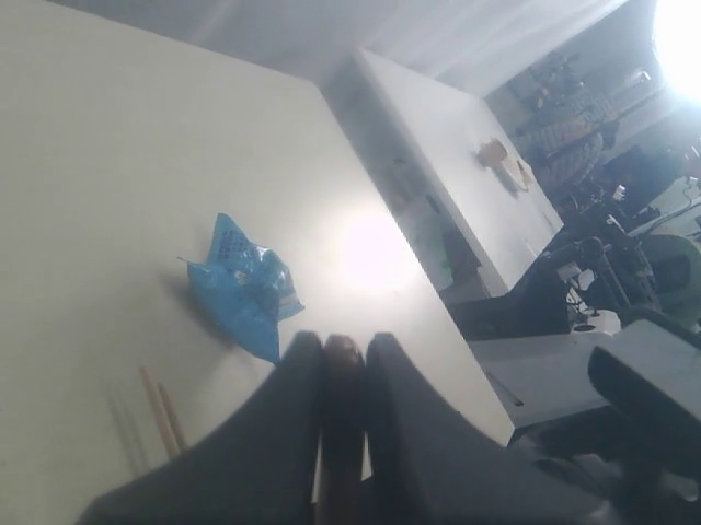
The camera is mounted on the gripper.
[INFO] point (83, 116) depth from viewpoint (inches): 19.8
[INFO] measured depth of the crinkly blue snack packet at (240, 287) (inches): 17.6
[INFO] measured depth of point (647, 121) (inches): 115.1
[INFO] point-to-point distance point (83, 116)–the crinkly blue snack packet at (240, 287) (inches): 8.8
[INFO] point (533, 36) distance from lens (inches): 77.9
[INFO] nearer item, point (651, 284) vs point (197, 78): point (197, 78)
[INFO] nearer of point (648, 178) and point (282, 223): point (282, 223)
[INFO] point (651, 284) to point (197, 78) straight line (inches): 53.4
